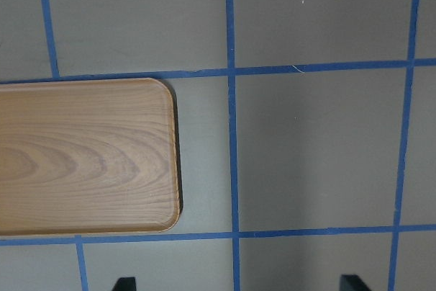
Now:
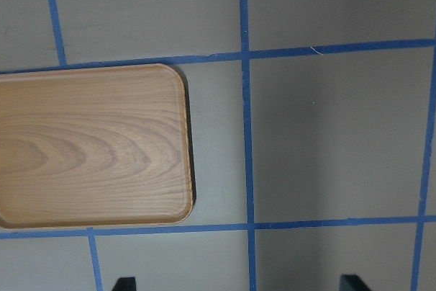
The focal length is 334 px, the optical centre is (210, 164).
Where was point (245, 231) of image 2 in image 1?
[230, 239]
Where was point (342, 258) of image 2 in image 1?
[322, 266]
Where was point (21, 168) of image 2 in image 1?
[12, 176]
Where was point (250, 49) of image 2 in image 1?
[236, 66]
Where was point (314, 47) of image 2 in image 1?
[296, 66]
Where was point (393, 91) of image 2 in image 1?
[369, 107]
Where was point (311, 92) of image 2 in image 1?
[293, 107]
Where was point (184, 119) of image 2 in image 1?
[172, 131]
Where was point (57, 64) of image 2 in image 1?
[51, 76]
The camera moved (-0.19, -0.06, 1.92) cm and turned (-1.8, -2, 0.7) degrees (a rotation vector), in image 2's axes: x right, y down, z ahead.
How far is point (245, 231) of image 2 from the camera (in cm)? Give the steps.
Match in image 1: (230, 239)
Lens distortion: small
With the camera's turn undone = (230, 239) rotated by (1.8, 2, -0.7) degrees = (242, 228)
Shift in x = 242 - 245 = -3 px, too small to triangulate
Depth ≈ 49.5 cm
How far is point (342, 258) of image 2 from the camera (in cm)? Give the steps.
Match in image 1: (322, 266)
Lens distortion: small
With the camera's turn undone = (322, 266) rotated by (1.8, 2, -0.7) degrees = (335, 254)
Shift in x = 335 - 342 = -7 px, too small to triangulate
Depth ≈ 49.8 cm
